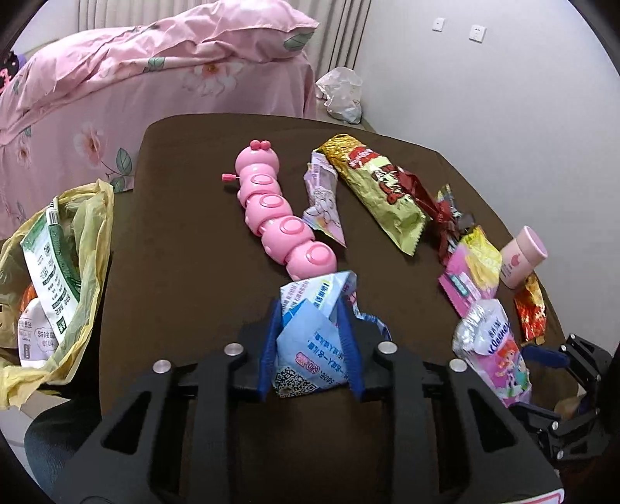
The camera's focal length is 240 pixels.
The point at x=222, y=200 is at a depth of 18.2 cm.
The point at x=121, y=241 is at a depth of 13.3 cm.
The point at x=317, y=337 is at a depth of 10.6 cm.
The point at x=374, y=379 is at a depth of 6.6 cm.
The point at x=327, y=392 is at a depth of 11.1 cm.
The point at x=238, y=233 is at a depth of 16.5 cm.
